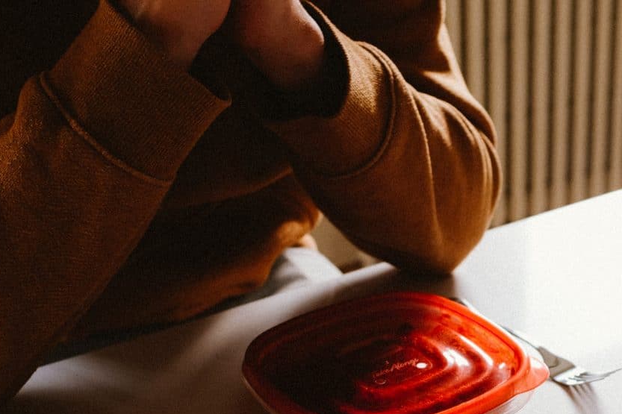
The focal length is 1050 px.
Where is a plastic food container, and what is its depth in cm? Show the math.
Pixel: (390, 384)
Edge pixels: (247, 384), (546, 377)
Size in the image = √((546 - 247)² + (384 - 377)²) = 299 px
True size ≈ 18.5 cm
Depth = focal length · true size / size in the image = 1050 · 18.5 / 299 = 65.0 cm
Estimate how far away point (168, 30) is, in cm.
66.2
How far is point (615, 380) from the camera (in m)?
0.70
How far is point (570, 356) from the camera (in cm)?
73.1
